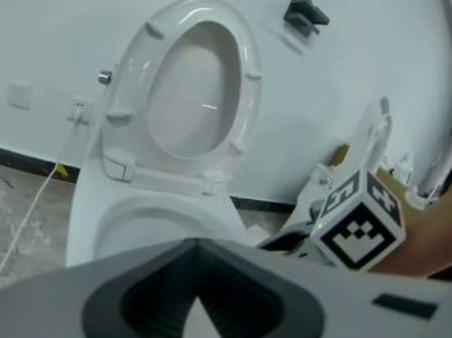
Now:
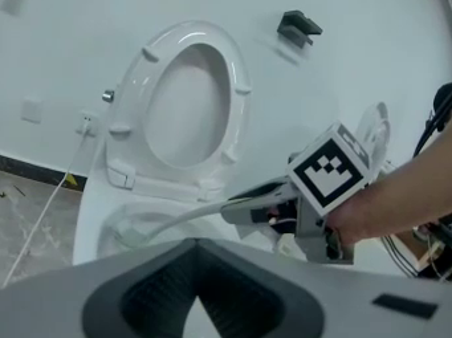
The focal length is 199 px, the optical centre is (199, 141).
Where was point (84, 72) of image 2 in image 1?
[77, 54]
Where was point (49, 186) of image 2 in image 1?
[39, 177]
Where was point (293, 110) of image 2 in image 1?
[296, 101]
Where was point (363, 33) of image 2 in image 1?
[368, 26]
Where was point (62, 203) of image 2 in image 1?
[53, 196]
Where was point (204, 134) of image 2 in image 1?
[210, 122]
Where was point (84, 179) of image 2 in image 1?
[76, 170]
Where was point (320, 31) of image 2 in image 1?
[327, 21]
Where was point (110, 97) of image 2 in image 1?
[107, 78]
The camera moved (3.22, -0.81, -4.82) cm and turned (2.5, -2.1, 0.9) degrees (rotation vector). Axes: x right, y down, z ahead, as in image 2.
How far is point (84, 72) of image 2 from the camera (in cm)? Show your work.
Same point in image 1: (77, 54)
Lens distortion: too large to triangulate
Estimated depth ≈ 69.6 cm
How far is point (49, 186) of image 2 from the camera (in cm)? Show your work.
Same point in image 1: (39, 177)
Lens distortion: too large to triangulate
Estimated depth ≈ 83.3 cm
